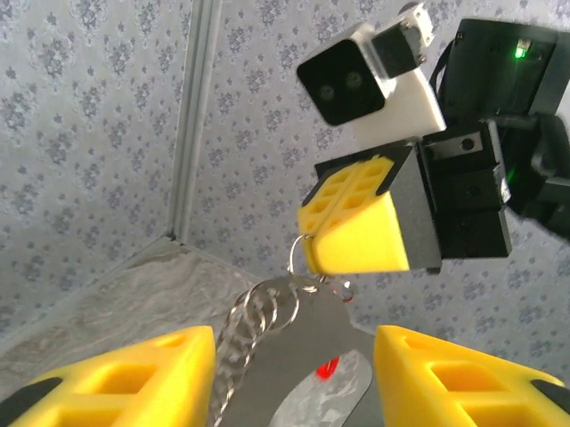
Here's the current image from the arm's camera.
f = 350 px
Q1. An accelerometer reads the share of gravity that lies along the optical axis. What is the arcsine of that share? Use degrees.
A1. 28°

